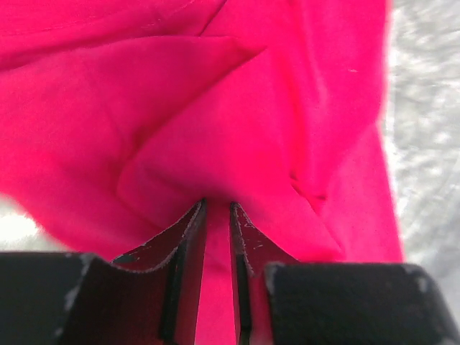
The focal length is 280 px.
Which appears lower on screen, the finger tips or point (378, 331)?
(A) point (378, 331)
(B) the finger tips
(A)
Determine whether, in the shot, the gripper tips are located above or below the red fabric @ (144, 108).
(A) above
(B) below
(B)
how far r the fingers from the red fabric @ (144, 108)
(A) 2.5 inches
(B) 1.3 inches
(A)
